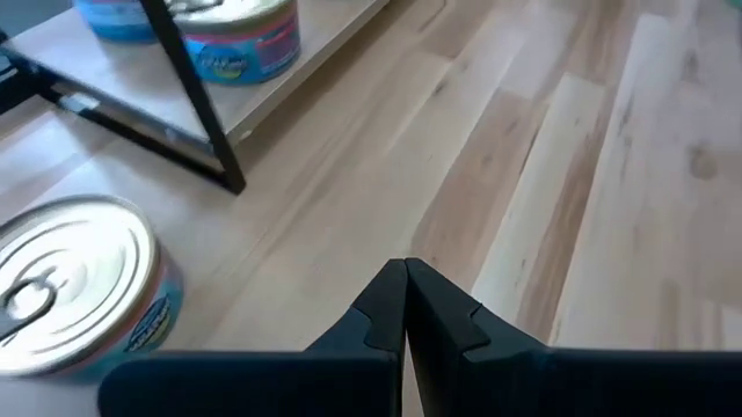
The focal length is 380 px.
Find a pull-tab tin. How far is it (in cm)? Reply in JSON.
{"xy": [70, 289], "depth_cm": 15.8}
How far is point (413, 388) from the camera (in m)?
0.176
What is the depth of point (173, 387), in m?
0.035
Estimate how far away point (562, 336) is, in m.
0.190
